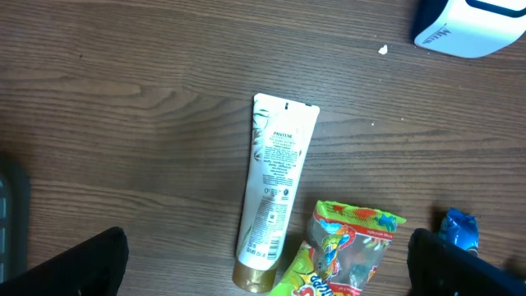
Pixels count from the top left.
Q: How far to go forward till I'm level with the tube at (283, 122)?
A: Looks like 8.4 inches.
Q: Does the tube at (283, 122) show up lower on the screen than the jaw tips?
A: No.
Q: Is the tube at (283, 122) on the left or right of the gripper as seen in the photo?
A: That's right.
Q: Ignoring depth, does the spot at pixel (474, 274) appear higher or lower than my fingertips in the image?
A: In the image, the spot at pixel (474, 274) appears lower than the fingertips.
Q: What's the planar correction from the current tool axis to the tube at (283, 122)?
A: Go 0.9 inches to the right and 1.4 inches down.
